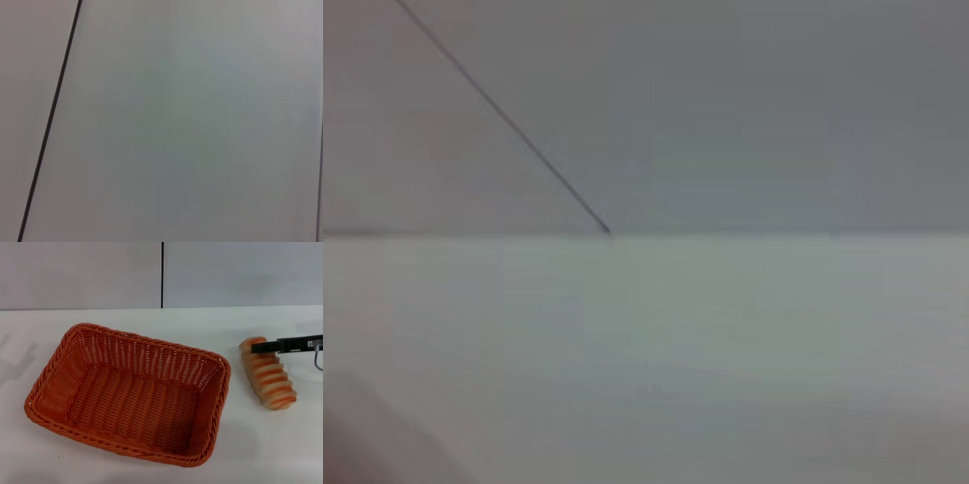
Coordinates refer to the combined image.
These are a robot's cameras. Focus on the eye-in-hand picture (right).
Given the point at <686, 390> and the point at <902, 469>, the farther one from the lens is the point at <686, 390>.
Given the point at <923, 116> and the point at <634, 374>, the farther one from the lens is the point at <634, 374>.
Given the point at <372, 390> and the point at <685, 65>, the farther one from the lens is the point at <372, 390>.
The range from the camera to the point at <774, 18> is 0.232 meters.
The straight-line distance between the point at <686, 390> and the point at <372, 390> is 0.166 meters.
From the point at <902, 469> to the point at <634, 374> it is 0.112 meters.
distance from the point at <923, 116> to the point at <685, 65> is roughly 0.074 meters
